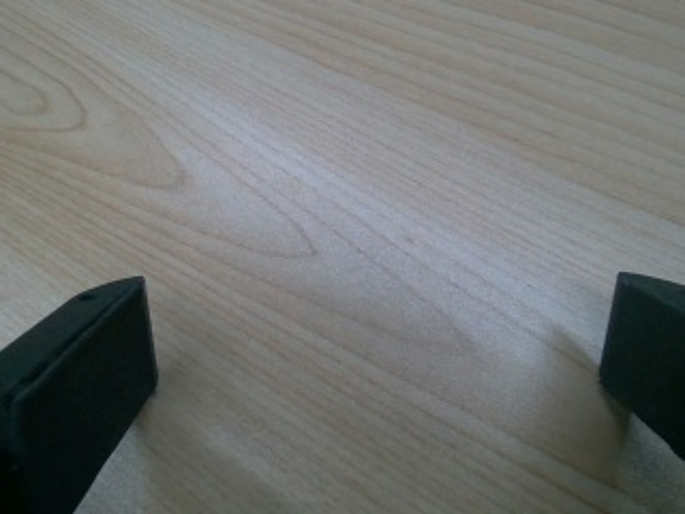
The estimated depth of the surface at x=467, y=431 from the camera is 0.093 meters.
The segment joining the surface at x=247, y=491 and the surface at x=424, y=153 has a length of 0.090 meters.
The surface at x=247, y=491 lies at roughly 0.087 meters from the camera.
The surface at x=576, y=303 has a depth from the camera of 0.106 meters.
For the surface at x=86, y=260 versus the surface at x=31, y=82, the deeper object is the surface at x=31, y=82.
